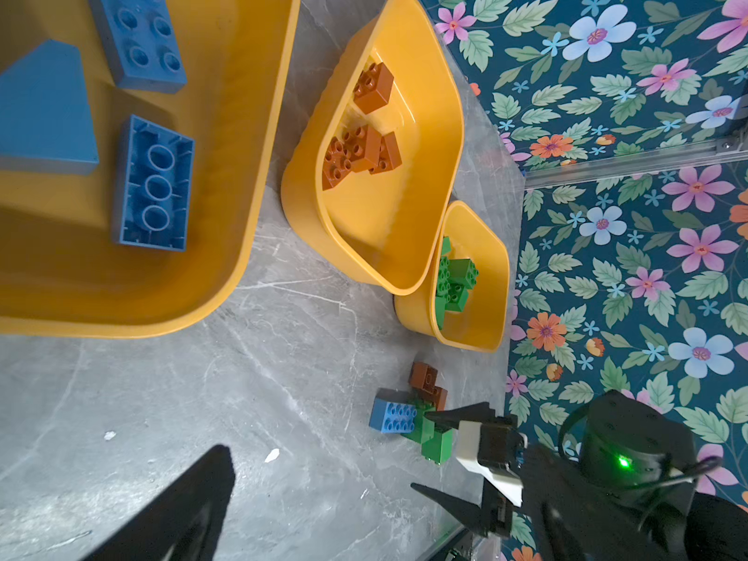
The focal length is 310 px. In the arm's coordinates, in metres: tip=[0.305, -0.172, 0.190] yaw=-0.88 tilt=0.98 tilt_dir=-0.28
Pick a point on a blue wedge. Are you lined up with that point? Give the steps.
Blue wedge: pixel (28, 106)
Where the gripper would land, going straight down: (165, 372)
Gap right in the image ≈ -0.064 m
Gap up in the image ≈ 0.122 m
Image right, in the arm's axes = (cos(yaw), sin(yaw)) = (cos(-0.88), sin(-0.88)) = (0.637, -0.771)
Image up, in the arm's axes = (-sin(yaw), cos(yaw)) = (0.771, 0.637)
Move = gap right × image right + gap up × image up = -0.064 × (0.637, -0.771) + 0.122 × (0.771, 0.637) = (0.053, 0.127) m
Goal = tip + move = (0.305, -0.172) + (0.053, 0.127) = (0.358, -0.045) m
Distance to move = √(0.053² + 0.127²) = 0.138 m
Lined up (within 0.02 m)? 0.138 ≥ 0.02, so no
